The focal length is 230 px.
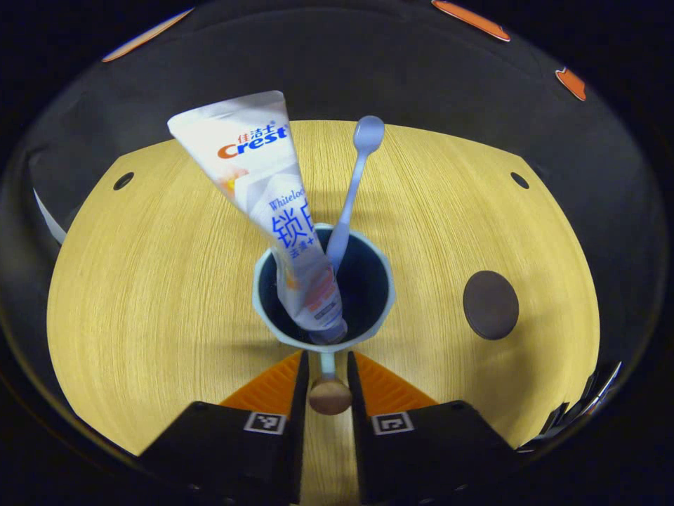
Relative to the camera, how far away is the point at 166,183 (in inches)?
10.71

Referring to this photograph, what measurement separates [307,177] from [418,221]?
0.164 meters

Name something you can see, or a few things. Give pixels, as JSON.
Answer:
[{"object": "toothpaste", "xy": [272, 211]}]

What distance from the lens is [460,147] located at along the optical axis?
0.379 metres

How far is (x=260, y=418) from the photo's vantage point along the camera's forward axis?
0.056 m

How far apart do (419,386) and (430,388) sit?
1.4 cm

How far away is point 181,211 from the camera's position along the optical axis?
9.79 inches

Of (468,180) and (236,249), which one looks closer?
(236,249)

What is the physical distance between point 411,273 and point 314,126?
34.4 centimetres

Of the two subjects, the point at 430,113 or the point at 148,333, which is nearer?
the point at 148,333

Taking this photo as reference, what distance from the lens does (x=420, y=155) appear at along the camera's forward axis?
0.344 meters

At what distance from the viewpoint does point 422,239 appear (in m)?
0.261

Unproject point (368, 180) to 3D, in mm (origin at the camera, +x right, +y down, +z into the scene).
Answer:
(46, -115, 299)

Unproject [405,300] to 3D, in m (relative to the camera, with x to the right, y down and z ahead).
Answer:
(0.071, 0.055, 0.220)

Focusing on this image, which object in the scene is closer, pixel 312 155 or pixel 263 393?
pixel 263 393

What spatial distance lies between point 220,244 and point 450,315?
0.271 meters

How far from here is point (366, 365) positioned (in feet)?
0.395

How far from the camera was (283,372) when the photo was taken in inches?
4.21
